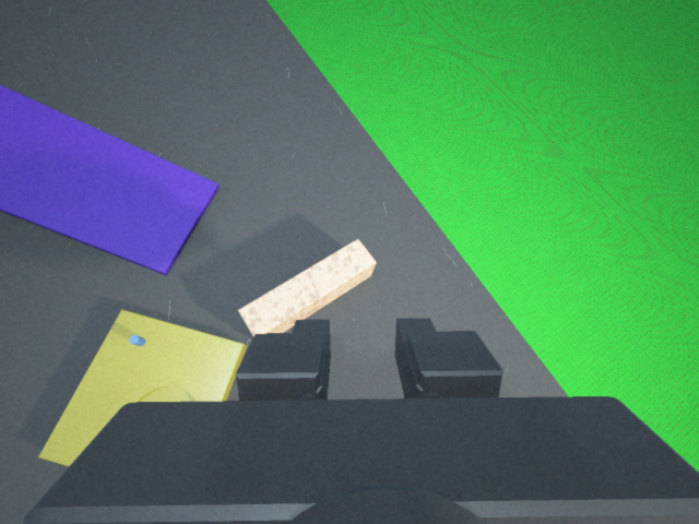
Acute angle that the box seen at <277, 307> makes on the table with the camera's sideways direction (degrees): 35
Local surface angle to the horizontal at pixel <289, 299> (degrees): 0
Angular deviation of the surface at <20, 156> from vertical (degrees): 76
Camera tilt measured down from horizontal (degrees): 66
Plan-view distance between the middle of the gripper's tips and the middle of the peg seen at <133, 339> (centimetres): 11.7
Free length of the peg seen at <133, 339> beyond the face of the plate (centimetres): 0.8
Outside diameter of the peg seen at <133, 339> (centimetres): 0.5
